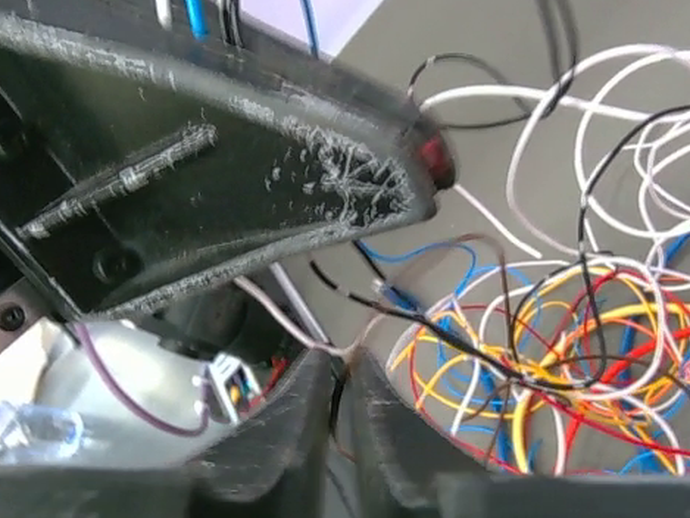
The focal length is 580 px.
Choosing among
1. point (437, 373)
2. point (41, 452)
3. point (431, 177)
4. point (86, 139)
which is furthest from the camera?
point (41, 452)

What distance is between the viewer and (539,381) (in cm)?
38.8

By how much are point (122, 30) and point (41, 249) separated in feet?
0.161

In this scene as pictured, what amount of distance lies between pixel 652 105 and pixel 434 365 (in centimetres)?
25.2

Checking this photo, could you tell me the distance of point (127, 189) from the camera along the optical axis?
11.0cm

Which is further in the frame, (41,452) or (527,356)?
(41,452)

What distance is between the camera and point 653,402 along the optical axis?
344mm

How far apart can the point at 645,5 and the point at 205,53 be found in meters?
0.481

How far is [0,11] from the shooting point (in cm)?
8.6

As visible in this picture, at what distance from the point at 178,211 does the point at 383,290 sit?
394 mm

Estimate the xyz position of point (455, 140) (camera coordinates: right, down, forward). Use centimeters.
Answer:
(9.9, -10.6, 51.9)

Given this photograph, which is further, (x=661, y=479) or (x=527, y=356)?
(x=527, y=356)

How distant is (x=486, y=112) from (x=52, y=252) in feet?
1.487

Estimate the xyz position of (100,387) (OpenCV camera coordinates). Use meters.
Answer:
(-0.301, 0.159, 0.706)

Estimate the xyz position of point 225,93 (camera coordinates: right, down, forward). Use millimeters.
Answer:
(-17, -24, 84)

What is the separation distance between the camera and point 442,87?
554 millimetres

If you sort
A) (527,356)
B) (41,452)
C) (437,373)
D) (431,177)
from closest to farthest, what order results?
(431,177), (527,356), (437,373), (41,452)

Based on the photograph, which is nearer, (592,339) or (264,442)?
(264,442)

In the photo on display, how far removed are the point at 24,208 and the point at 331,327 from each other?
42.5cm

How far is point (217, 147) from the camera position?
0.309 ft

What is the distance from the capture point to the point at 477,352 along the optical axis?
422 millimetres

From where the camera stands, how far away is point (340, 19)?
2.282 feet

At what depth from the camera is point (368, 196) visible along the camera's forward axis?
87mm
